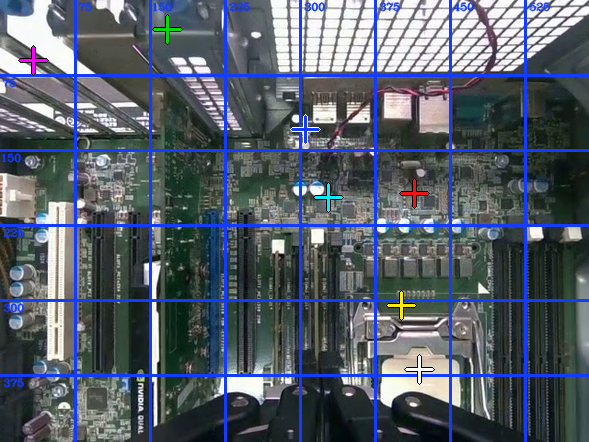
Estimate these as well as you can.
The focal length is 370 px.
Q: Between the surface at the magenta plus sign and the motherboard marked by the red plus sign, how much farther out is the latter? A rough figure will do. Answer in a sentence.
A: The additional distance from the camera to the motherboard marked by the red plus sign, beyond the surface at the magenta plus sign, is 89 millimetres.
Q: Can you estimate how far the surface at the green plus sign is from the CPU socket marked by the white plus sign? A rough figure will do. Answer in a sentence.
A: The estimated distance from the surface at the green plus sign to the CPU socket marked by the white plus sign is 195 millimetres.
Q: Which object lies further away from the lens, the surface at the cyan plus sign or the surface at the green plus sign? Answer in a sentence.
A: Given the surface at the cyan plus sign and the surface at the green plus sign, the farther one from the lens is the surface at the cyan plus sign.
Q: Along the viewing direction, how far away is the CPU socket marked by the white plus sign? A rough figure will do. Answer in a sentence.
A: In camera coordinates, the CPU socket marked by the white plus sign has a depth of 198 millimetres.
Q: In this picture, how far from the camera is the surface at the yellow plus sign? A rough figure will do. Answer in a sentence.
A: The z-distance from the camera to the surface at the yellow plus sign is 205 millimetres.
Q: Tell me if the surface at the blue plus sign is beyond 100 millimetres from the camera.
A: Yes.
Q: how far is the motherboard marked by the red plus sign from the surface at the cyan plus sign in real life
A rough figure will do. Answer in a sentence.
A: The distance of the surface at the cyan plus sign from the motherboard marked by the red plus sign is about 49 millimetres.
